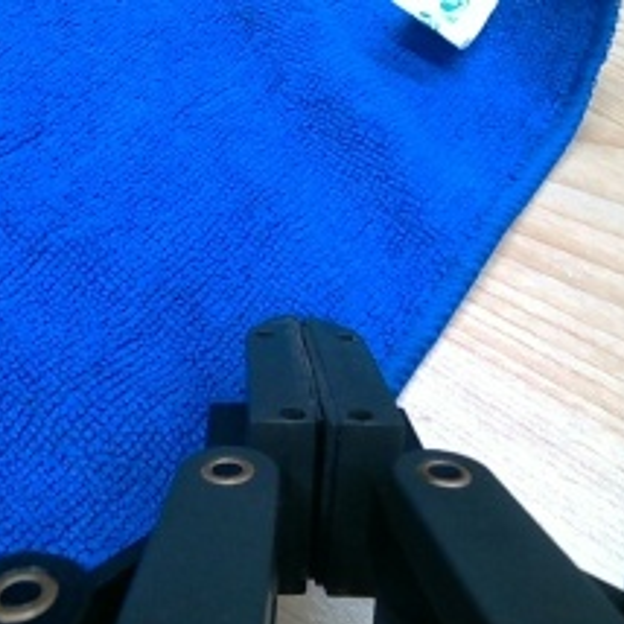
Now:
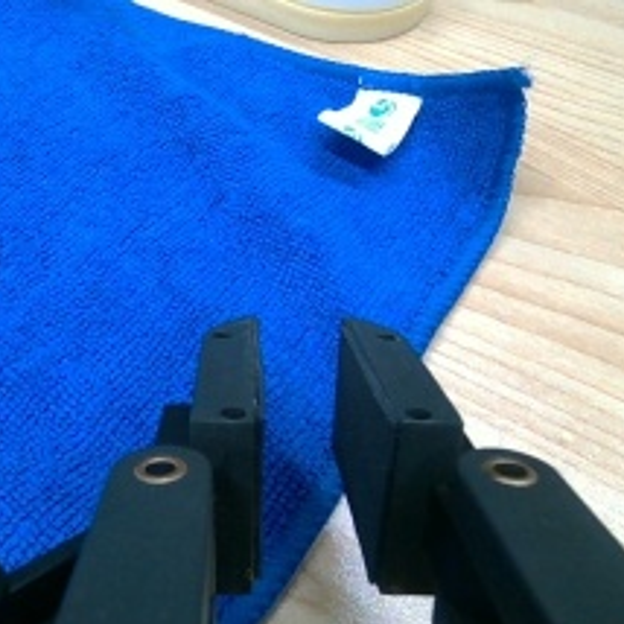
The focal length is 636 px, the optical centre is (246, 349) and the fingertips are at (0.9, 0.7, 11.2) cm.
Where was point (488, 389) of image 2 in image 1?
[556, 360]
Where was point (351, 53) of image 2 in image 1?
out of view
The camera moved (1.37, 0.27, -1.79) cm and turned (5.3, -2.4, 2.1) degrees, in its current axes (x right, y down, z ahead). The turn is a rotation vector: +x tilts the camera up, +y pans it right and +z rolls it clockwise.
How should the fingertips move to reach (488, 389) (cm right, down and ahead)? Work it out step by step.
Same point in image 1: (556, 360)
Lens distortion: small
Corrected for the turn = (556, 360) rotated by (-5.3, 2.4, -2.1) degrees = (593, 408)
Parallax in x = 593 - 488 = 105 px
Pixels from centre = 593 - 246 = 347 px
Depth = (focal length * move right - pixels from centre * move ahead) / parallax = (636 * 1.37 - 347 * (-1.79)) / 105 = (871.32 - (-621.13)) / 105 = 1492.45 / 105 = 14.2 cm
Right of the camera = (x - centre x) * depth / focal length = (488 - 246) * 14.2 / 636 = 5.4 cm
Down from the camera = (y - centre y) * depth / focal length = (389 - 349) * 14.2 / 636 = 0.9 cm
From the fingertips = (right, down, depth) - fingertips = (5.4, 0.9, 14.2) - (0.9, 0.7, 11.2) = (4.5, 0.2, 3.0) cm
Between the fingers? no
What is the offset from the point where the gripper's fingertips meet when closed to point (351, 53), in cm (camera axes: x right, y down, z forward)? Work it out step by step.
Same point in image 1: out of view, so can't triangulate
Estimated depth ~ 21.1 cm
Right of the camera = (x - centre x) * depth / focal length = (351 - 246) * 21.1 / 636 = 3.5 cm
Down from the camera = (y - centre y) * depth / focal length = (53 - 349) * 21.1 / 636 = -9.8 cm
From the fingertips = (right, down, depth) - fingertips = (3.5, -9.8, 21.1) - (0.9, 0.7, 11.2) = (2.6, -10.5, 9.9) cm
Between the fingers? no
